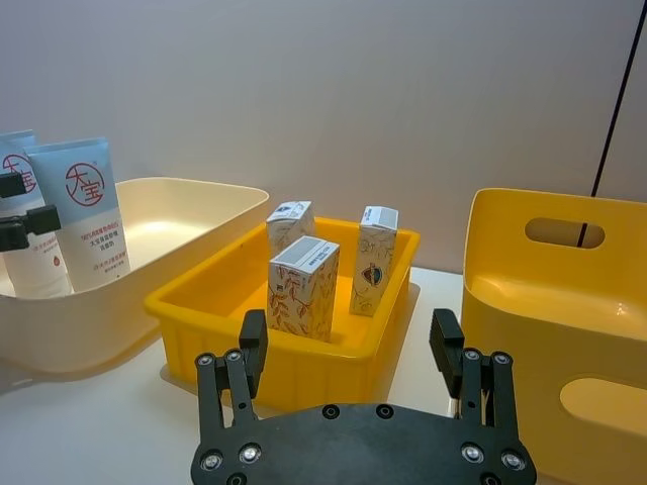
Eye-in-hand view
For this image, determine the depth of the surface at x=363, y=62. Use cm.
46.5 centimetres
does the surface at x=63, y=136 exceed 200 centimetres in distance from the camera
No
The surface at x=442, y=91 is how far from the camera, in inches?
17.6 inches
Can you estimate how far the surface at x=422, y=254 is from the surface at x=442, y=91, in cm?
20.2 centimetres
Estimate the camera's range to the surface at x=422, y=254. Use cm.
52.5 centimetres
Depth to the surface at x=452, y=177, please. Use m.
0.477 metres
